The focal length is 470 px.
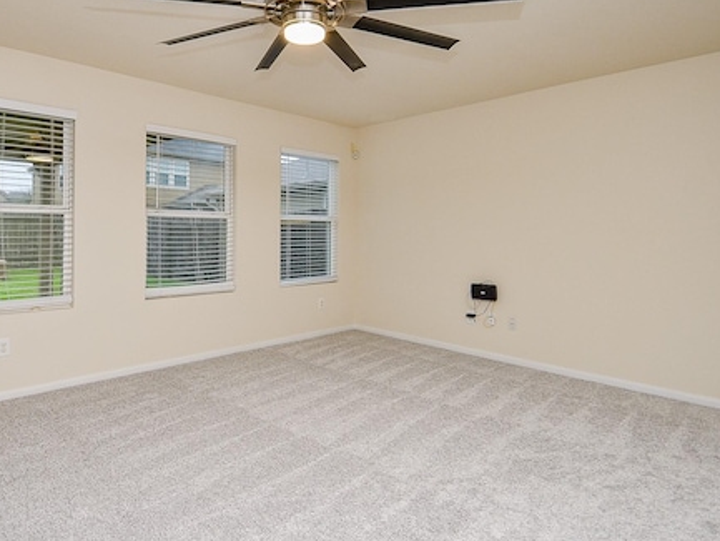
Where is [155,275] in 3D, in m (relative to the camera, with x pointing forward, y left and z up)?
(4.07, 1.84, -0.04)

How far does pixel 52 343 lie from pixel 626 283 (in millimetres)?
4519

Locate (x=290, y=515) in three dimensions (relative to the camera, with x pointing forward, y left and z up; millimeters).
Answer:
(2099, 313, -1057)

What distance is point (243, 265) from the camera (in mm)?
4683

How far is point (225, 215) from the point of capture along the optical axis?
4524 millimetres

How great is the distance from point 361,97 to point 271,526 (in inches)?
142

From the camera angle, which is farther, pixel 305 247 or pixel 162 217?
pixel 305 247

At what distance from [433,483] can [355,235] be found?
12.5 feet

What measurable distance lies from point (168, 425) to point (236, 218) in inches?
87.8

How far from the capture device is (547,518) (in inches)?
85.5

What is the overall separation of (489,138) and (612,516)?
337cm

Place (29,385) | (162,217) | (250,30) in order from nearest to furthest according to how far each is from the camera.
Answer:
(250,30)
(29,385)
(162,217)

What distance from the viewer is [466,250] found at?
4.88m

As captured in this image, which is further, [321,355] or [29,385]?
[321,355]

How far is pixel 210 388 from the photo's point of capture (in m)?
3.60

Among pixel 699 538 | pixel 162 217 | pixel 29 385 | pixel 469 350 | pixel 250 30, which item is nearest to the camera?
pixel 699 538

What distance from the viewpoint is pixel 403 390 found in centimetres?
373

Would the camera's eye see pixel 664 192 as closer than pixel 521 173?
Yes

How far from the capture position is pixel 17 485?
2.20m

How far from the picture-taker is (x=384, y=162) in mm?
5531

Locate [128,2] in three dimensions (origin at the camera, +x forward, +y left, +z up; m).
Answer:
(2.46, 1.31, 1.52)

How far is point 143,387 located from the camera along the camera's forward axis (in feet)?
11.8

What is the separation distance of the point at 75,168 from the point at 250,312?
2.09 metres
